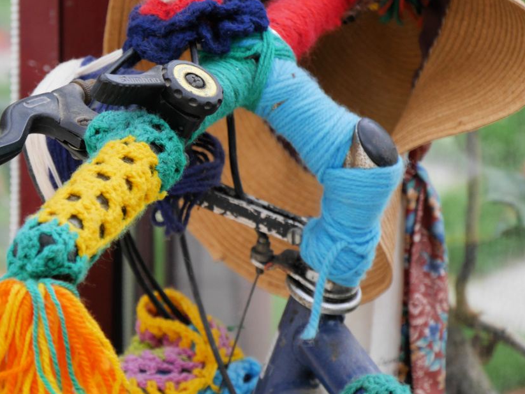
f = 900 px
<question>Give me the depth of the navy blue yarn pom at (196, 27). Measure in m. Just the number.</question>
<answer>0.468</answer>
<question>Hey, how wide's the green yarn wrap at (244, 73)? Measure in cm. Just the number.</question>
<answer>3.8</answer>
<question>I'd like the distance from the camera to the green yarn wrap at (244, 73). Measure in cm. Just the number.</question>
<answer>47.3</answer>
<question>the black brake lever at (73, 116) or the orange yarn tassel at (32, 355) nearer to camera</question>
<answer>orange yarn tassel</answer>
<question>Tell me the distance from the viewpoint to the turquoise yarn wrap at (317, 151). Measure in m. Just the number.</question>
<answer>0.484</answer>
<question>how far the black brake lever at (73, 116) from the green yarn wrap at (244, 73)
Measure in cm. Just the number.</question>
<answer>9.4</answer>
